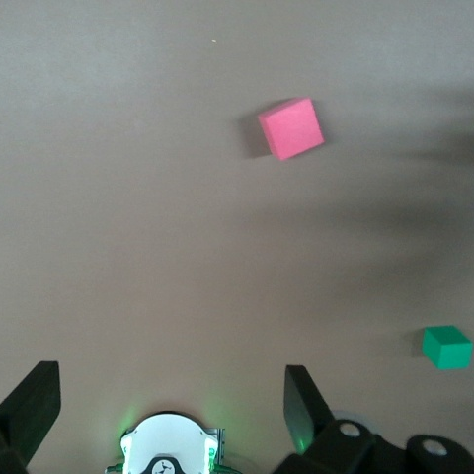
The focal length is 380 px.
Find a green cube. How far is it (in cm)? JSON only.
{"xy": [446, 346], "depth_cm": 60.7}
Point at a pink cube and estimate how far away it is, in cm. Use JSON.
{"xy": [290, 127], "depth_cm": 48.1}
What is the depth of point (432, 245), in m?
0.600
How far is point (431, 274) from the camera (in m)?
0.618
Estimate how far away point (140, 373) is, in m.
0.695
